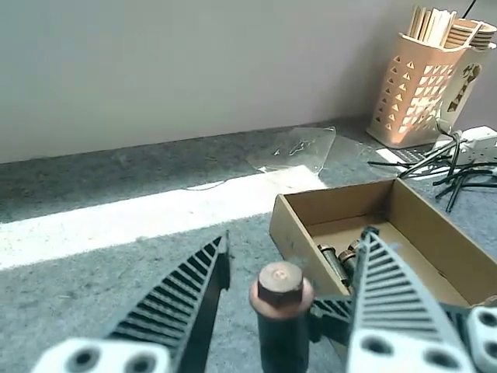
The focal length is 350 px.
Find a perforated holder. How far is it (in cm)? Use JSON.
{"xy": [419, 86], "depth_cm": 50.2}
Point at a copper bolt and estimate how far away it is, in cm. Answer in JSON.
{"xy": [279, 285], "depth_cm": 10.7}
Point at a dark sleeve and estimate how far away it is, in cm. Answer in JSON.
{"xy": [283, 342], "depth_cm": 11.5}
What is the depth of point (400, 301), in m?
0.093
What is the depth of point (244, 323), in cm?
27.7
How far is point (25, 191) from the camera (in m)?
0.371
